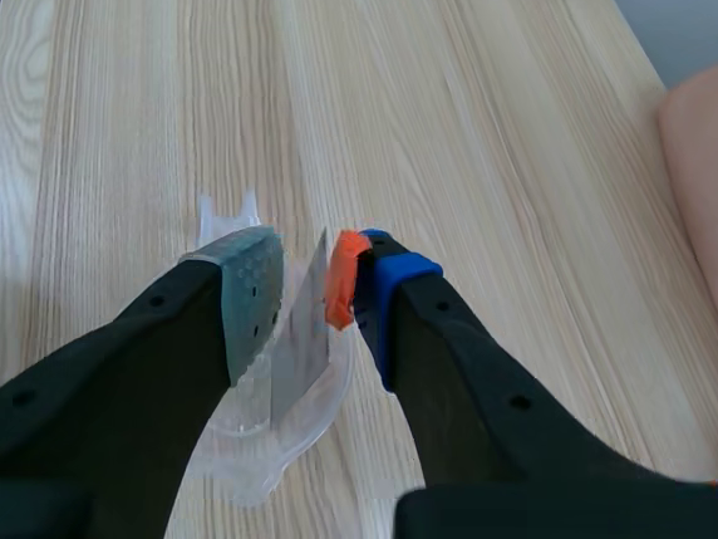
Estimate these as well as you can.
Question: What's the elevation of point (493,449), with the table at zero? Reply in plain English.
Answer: Its height is 9.1 in.

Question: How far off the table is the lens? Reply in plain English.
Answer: It's 11.4 in up.

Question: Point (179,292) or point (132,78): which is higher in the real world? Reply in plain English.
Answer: It's point (179,292).

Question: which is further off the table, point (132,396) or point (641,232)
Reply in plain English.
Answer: Point (132,396) is higher.

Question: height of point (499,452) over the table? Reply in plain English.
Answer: Its height is 9.2 in.

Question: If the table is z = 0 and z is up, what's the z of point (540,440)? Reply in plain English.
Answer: It's 9.2 in up.

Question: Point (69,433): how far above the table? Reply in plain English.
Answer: Its height is 8.6 in.

